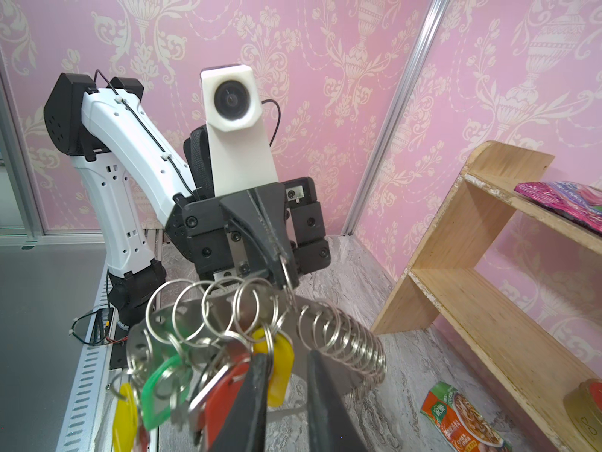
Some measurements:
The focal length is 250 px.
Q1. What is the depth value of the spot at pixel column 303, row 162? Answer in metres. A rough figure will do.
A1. 0.86 m

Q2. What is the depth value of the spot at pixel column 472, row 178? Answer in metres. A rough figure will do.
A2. 0.45 m

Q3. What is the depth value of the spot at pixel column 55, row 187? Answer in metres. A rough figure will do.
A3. 0.60 m

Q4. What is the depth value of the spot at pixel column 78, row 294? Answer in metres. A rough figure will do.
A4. 0.53 m

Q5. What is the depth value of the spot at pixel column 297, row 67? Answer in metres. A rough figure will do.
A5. 0.70 m

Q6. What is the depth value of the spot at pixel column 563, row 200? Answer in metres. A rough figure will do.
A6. 0.35 m

